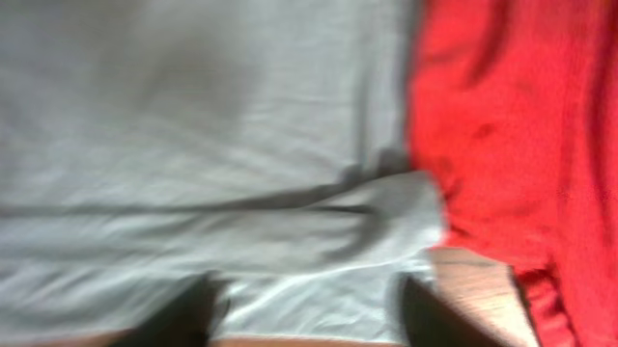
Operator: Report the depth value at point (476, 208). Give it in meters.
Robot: 0.200 m
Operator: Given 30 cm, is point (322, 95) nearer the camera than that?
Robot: yes
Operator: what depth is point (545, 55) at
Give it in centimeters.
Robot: 18.5 cm
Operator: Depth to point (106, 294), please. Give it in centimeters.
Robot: 25.2 cm
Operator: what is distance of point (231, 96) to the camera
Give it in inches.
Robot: 9.1 in
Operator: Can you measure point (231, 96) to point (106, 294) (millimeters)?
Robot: 190 mm
